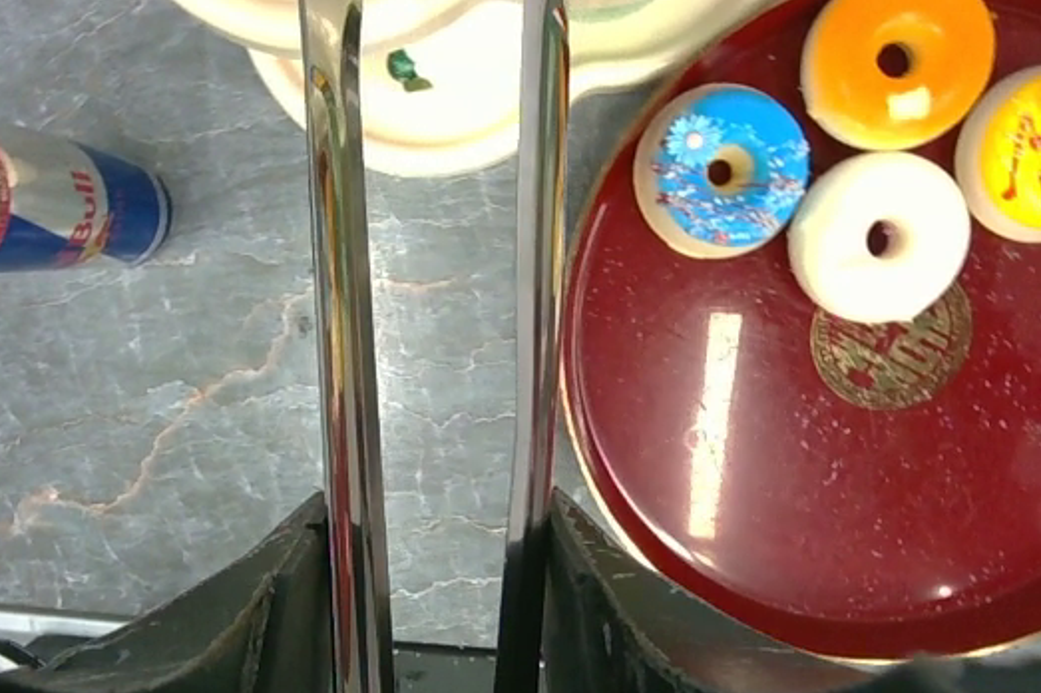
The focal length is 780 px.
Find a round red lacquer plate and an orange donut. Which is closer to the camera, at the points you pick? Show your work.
Round red lacquer plate: at (848, 484), depth: about 36.4 cm
Orange donut: at (898, 50), depth: about 30.7 cm
Comparison: 30.7 < 36.4
Closer to the camera: orange donut
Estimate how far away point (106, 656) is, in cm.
7.5
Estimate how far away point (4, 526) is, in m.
0.405
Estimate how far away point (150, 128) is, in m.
0.360
